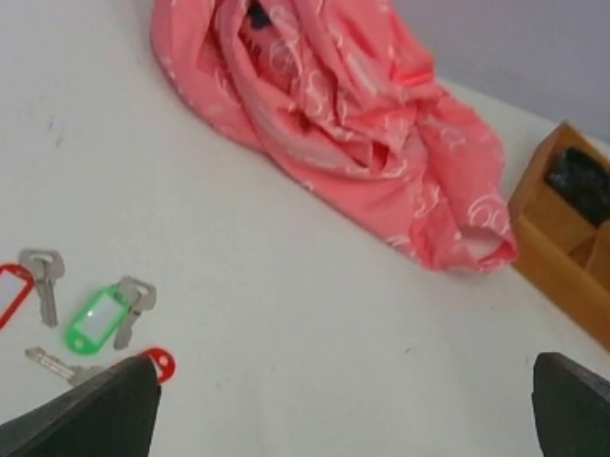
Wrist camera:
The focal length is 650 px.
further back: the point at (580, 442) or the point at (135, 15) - The point at (135, 15)
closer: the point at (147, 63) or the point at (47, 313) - The point at (47, 313)
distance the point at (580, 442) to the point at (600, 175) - 670 millimetres
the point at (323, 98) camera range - 531 millimetres
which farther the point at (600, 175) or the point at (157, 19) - The point at (600, 175)
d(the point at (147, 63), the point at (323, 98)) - 149 millimetres
